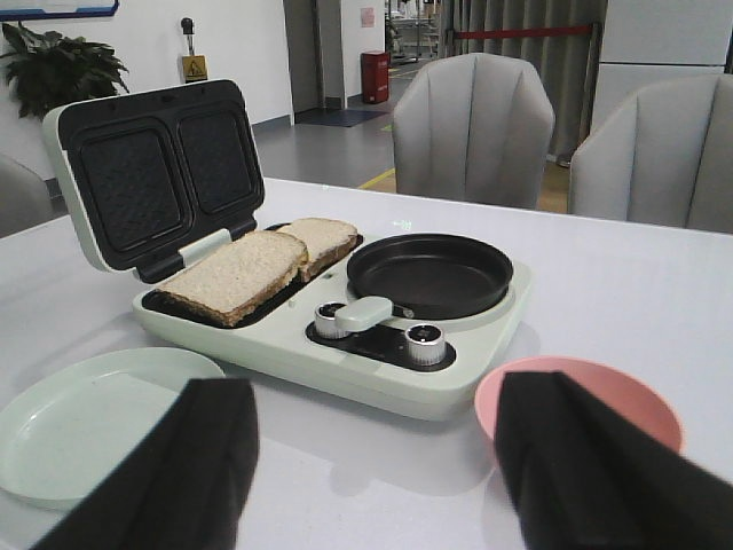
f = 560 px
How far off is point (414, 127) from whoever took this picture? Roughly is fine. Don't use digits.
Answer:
Sixty-nine inches
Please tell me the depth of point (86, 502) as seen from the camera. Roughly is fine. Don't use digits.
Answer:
Three inches
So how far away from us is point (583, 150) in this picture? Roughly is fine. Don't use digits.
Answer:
Forty-eight inches
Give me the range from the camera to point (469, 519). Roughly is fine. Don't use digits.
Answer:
Fifteen inches
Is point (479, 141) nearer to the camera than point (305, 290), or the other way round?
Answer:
Point (305, 290)
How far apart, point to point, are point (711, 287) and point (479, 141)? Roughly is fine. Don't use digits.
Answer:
Forty-seven inches
